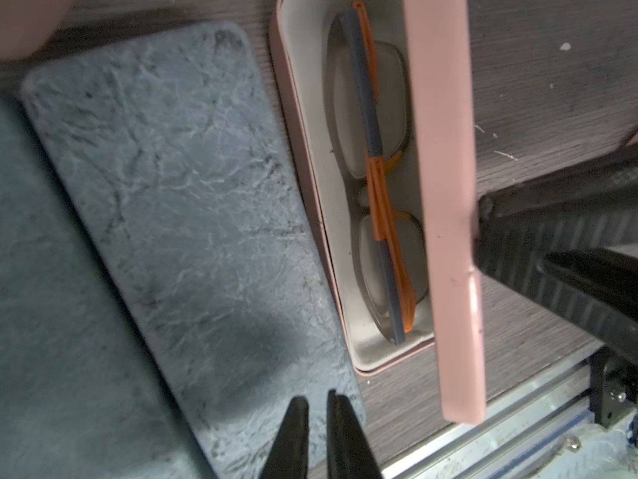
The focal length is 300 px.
> With depth held fixed, what translation aligns the gripper with the pink case at 431,34?
0.03 m to the right and 0.10 m up in the gripper frame.
> Determine if the end effector, advanced 0.04 m along its pointing direction, would still be short of the pink case at 431,34. Answer yes or no.
no
